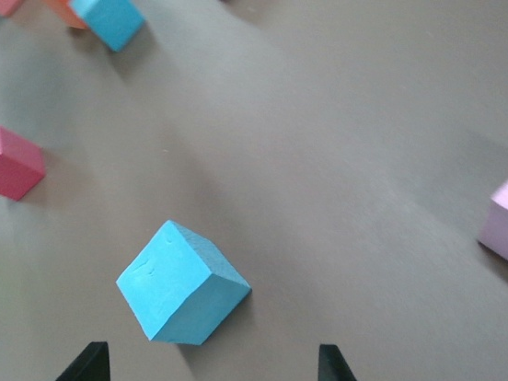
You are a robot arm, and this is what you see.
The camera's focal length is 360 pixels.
In this image, how far are the gripper's fingertips from the resting block at <179, 287>?
Answer:
About 7.7 cm.
